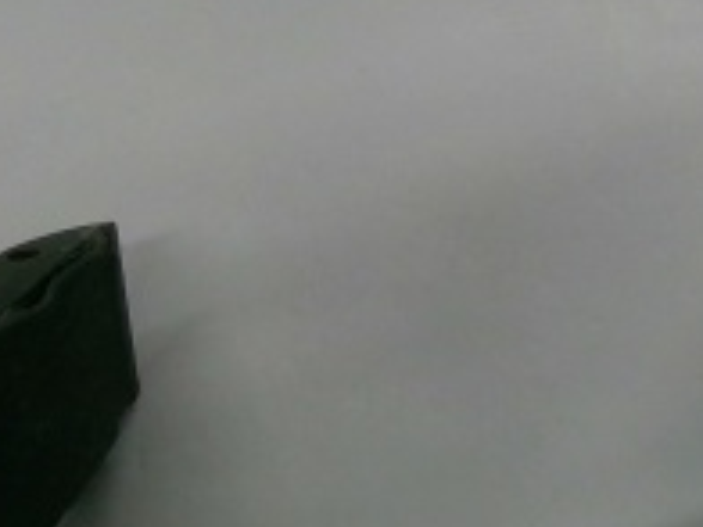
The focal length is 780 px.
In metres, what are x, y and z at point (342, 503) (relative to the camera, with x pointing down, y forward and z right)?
(0.039, 0.130, -0.001)

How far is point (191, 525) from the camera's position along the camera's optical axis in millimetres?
130

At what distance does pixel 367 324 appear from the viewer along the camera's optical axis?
0.14m

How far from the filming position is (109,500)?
0.11m

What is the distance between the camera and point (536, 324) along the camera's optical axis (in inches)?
5.55

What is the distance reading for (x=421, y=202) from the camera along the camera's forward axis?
5.83 inches

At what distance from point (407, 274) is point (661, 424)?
0.05 m

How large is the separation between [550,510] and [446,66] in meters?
0.09

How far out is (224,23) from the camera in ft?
0.55

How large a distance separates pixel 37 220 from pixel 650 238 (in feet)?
0.39

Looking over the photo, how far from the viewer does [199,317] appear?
0.467ft

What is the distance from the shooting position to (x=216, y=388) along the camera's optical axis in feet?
0.45

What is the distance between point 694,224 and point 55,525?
12.2cm

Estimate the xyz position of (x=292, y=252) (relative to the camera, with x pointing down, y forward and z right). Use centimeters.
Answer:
(-0.2, 14.7, -1.1)

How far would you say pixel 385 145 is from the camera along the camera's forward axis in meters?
0.15

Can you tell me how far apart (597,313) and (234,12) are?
0.10 metres

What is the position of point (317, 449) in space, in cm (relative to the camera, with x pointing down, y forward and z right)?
(3.1, 13.3, -0.5)
